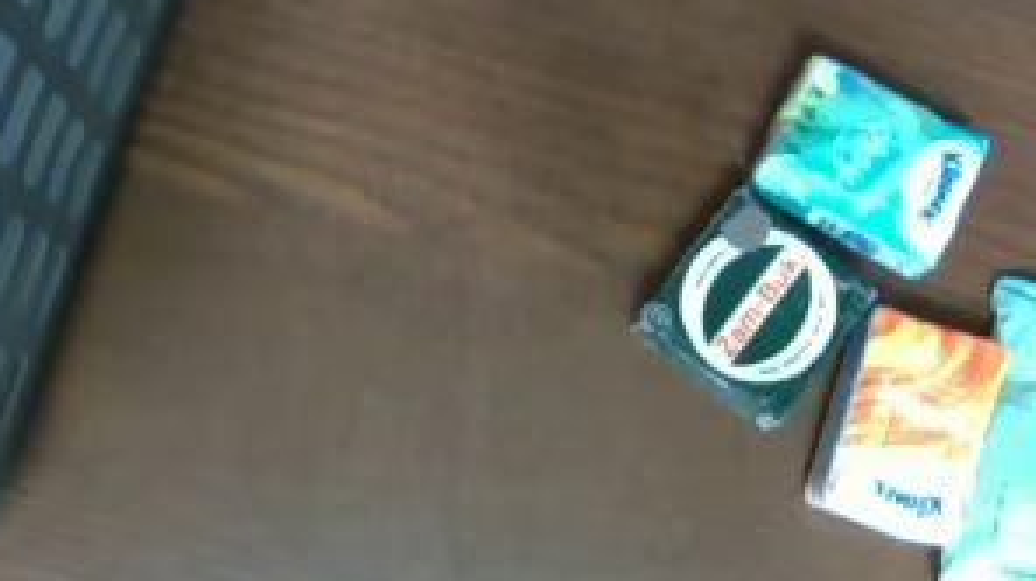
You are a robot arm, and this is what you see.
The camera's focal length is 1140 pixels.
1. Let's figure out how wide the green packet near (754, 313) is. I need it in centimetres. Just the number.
6.3
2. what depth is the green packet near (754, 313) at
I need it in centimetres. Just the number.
40.0
